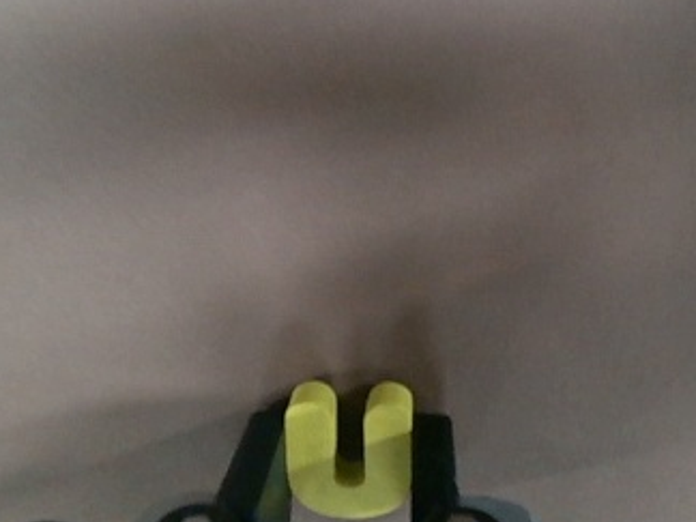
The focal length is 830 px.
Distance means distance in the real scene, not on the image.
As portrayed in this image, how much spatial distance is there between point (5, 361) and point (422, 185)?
0.083 meters

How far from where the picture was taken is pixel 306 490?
0.503ft

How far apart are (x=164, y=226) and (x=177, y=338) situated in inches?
0.85

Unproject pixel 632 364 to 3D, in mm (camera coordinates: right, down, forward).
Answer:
(53, 19, 155)

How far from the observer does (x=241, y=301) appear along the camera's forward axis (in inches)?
6.05

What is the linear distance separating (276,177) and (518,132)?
43 mm

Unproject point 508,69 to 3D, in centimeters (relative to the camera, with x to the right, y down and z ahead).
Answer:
(2.7, -3.2, 13.6)

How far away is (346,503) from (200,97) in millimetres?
76

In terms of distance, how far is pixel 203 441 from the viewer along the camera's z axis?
164 mm

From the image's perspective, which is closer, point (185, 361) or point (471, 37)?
point (471, 37)

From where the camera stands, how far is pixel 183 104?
0.462ft

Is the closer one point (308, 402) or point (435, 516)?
point (435, 516)

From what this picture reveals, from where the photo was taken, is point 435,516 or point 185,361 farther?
point 185,361

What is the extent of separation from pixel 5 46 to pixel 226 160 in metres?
0.041

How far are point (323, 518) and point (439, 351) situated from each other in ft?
0.138

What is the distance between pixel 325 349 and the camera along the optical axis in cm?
15.6

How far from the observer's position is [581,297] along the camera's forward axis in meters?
0.151

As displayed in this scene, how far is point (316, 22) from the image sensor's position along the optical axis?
13.5cm

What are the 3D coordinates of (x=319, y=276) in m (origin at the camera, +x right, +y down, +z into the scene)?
(-0.005, 0.002, 0.151)

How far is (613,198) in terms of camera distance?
144 millimetres

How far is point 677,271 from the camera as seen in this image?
0.148 meters
